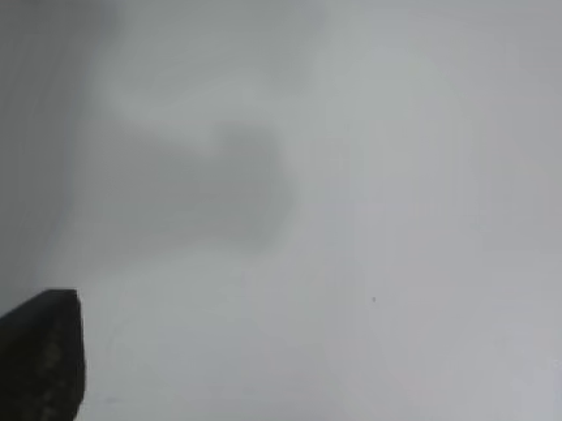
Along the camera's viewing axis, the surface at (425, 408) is 31.6cm out.
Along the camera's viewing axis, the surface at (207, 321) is 32.9cm out.
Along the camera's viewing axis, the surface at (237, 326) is 32.7cm out.
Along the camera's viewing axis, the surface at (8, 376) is 9.9cm out.
